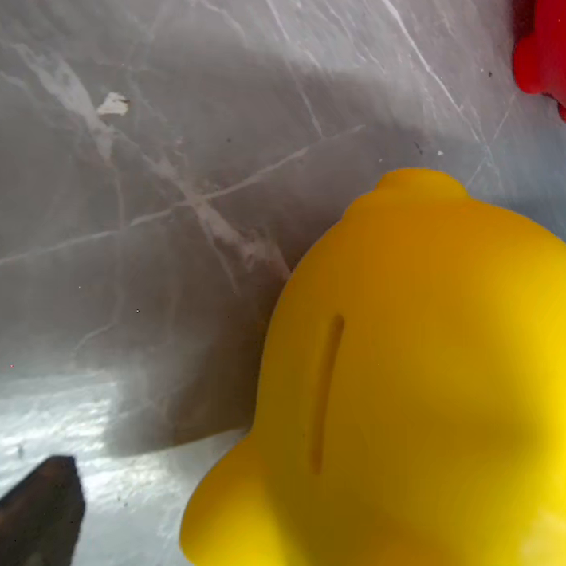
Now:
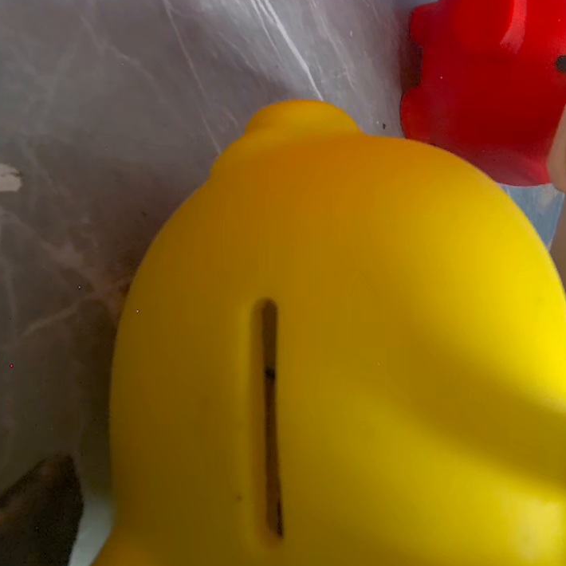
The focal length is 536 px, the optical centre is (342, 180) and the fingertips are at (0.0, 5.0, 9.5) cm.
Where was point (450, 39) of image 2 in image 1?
out of view
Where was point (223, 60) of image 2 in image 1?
[307, 9]
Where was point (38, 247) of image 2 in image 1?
[141, 159]
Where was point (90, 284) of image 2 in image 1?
[182, 193]
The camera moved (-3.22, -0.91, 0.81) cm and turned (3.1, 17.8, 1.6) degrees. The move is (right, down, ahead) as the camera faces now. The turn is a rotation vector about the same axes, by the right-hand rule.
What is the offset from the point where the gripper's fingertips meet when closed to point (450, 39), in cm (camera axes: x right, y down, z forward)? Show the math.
Match in image 1: out of view, so can't triangulate
Estimated depth ~ 24.2 cm
Right of the camera ~ 4.8 cm
Down from the camera ~ -6.0 cm
From the fingertips = (right, down, depth) - fingertips = (4.8, -6.0, 24.2) - (0.0, 5.0, 9.5) = (4.8, -11.0, 14.7) cm
Between the fingers? no
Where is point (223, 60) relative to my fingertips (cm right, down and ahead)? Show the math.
Match in image 1: (307, 9)
Lens distortion: small
Corrected for the turn = (307, 9) rotated by (-3.1, -17.8, -1.6) degrees = (128, 33)
Disparity in x = 128 - 223 = -95 px
Pixels from centre = 128 - 342 = -214 px
Depth = (focal length * move right - pixels from centre * move ahead) / disparity = (536 * (-3.22) - (-214) * 0.81) / (-95) = (-1725.92 - (-173.34)) / (-95) = -1552.58 / (-95) = 16.3 cm
Right of the camera ~ -3.6 cm
Down from the camera ~ -3.4 cm
From the fingertips = (right, down, depth) - fingertips = (-3.6, -3.4, 16.3) - (0.0, 5.0, 9.5) = (-3.6, -8.4, 6.8) cm
Between the fingers? no
